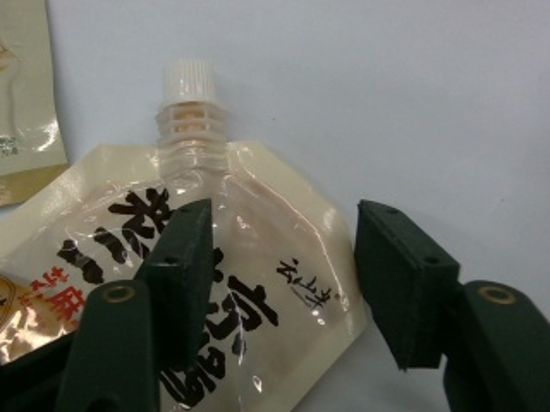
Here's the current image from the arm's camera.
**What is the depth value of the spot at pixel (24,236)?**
8.9 centimetres

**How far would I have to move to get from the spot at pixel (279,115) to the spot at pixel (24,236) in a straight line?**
8.9 centimetres

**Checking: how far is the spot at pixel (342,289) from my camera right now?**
8.9 centimetres

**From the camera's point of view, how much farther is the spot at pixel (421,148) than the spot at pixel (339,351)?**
3.1 centimetres

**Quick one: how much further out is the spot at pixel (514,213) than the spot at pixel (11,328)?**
4.6 centimetres

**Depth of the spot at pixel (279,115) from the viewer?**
13.6 centimetres

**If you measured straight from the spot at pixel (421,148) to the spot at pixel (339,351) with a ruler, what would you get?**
7.5 centimetres

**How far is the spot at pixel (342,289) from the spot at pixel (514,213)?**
7.2 centimetres

